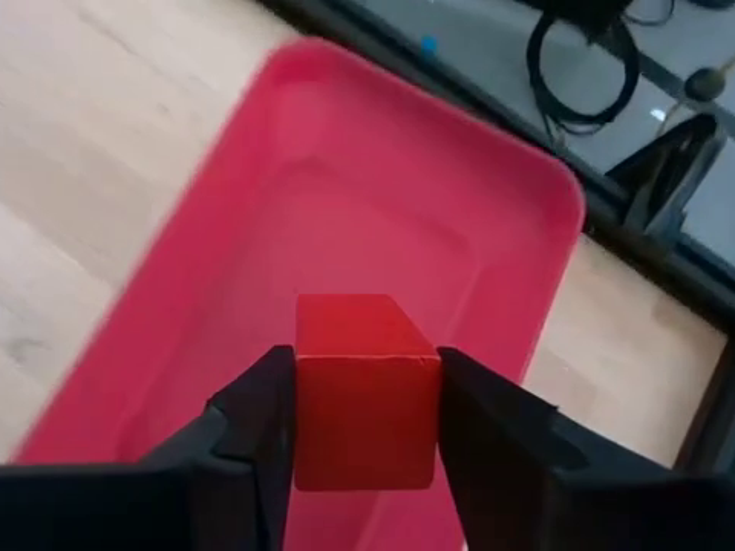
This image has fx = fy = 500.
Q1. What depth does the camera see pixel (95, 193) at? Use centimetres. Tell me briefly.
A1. It's roughly 21.5 cm from the lens.

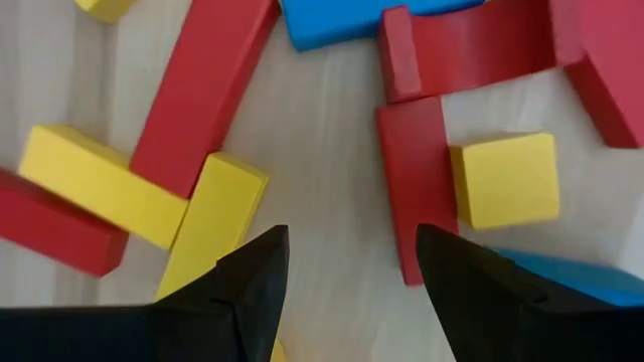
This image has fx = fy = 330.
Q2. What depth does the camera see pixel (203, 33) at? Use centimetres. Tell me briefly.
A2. It's roughly 12.7 cm from the lens.

